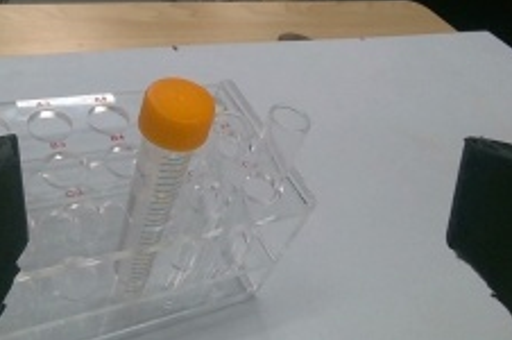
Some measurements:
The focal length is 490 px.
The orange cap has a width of 2.0 cm.
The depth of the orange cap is 13.6 cm.
